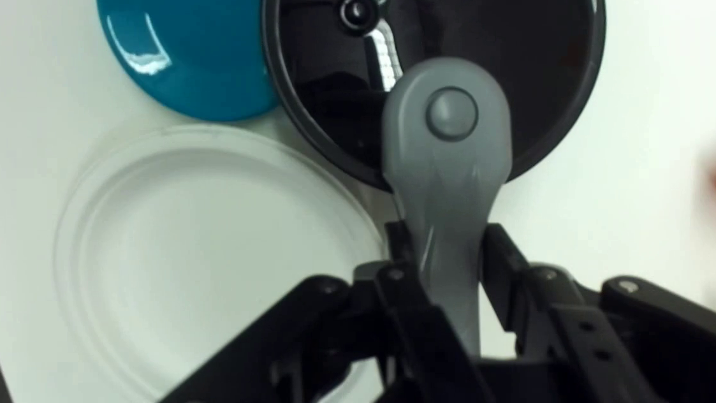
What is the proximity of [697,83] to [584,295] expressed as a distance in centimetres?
12.3

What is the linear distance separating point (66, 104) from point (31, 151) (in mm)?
35

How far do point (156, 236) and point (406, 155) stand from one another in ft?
0.501

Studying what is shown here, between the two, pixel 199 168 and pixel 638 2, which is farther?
pixel 199 168

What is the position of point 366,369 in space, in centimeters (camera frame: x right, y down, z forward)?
(0.5, 8.7, 24.4)

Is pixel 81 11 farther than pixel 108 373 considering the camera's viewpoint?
No

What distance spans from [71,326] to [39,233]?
0.178 ft

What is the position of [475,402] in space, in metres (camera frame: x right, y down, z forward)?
(0.019, 0.032, 0.075)

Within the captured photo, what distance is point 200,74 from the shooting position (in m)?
0.205

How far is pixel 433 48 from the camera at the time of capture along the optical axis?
0.533 feet

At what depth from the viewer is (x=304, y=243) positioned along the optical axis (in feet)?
0.757

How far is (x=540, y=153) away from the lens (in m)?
0.170

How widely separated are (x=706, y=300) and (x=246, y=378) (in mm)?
221

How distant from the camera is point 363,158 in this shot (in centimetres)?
16.7

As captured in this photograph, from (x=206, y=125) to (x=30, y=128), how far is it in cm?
9.8

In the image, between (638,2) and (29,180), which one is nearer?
(638,2)

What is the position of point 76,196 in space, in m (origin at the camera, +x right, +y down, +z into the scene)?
(-0.144, -0.003, 0.239)

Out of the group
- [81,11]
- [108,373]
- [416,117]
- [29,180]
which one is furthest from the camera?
[108,373]

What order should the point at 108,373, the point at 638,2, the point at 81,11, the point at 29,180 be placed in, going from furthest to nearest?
the point at 108,373
the point at 29,180
the point at 81,11
the point at 638,2

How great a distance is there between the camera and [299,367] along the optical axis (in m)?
0.104

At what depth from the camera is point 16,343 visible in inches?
11.13

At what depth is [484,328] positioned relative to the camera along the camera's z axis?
9.25 inches

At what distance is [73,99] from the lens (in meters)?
0.226
